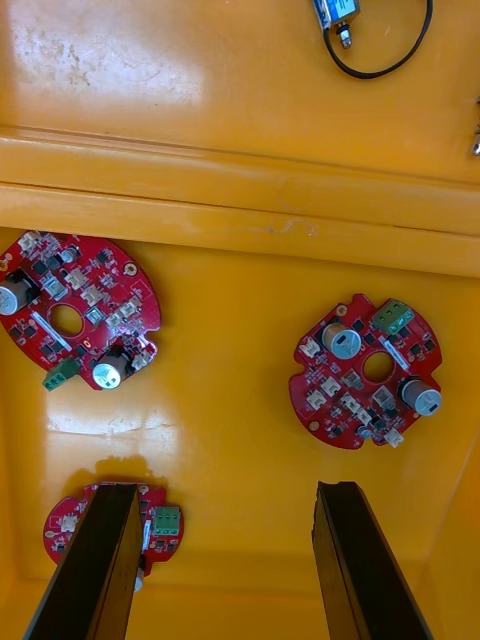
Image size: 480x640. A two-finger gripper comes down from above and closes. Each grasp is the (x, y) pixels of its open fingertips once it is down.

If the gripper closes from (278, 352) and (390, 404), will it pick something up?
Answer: No

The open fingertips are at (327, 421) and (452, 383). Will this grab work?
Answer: No

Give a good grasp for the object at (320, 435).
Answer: [[271, 381], [408, 290]]

